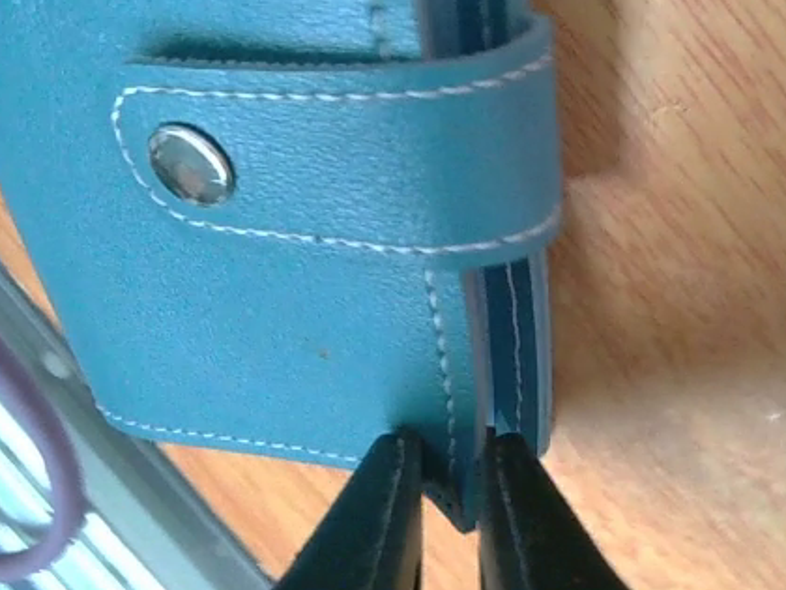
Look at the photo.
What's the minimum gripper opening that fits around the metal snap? ~10 mm.
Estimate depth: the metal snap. ~76 mm.
